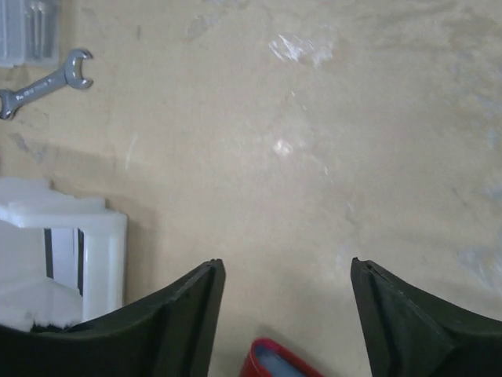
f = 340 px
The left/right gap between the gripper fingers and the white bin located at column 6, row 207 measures 211 mm to the left.
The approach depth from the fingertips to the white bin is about 97 mm.
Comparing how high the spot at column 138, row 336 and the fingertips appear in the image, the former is lower.
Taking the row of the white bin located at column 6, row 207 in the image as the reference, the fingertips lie below it.
